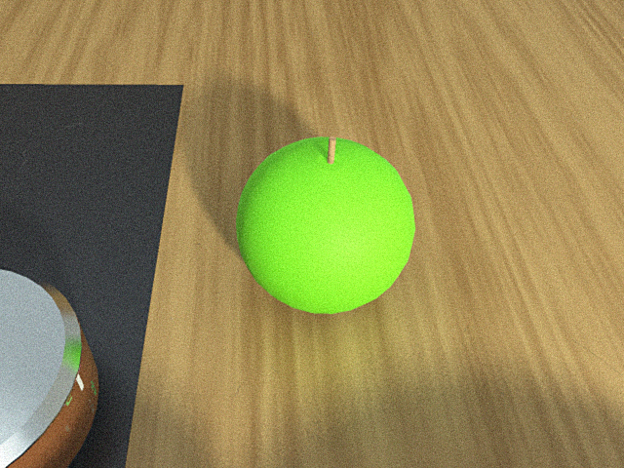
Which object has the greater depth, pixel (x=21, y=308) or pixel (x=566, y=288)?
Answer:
Pixel (x=566, y=288) is more distant.
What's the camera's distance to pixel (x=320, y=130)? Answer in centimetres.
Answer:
Looks like 32.9 centimetres.
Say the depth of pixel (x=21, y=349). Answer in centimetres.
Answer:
Estimated at 18.7 centimetres.
